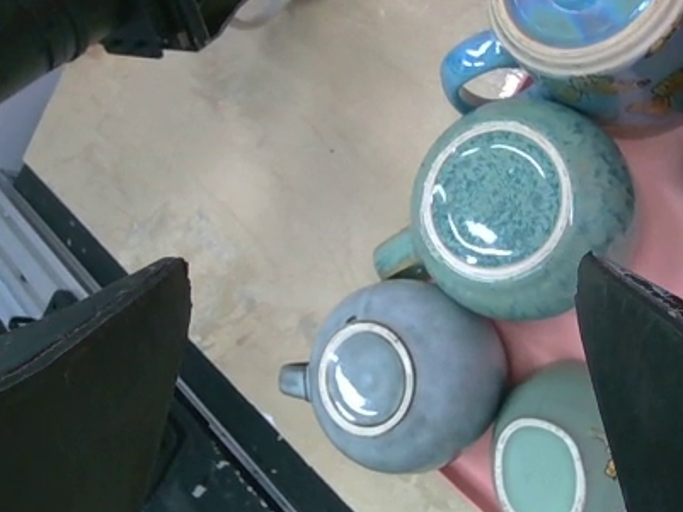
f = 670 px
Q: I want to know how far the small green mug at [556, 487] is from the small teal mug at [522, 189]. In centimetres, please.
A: approx. 12.9 cm
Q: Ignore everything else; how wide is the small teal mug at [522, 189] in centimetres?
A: approx. 10.0 cm
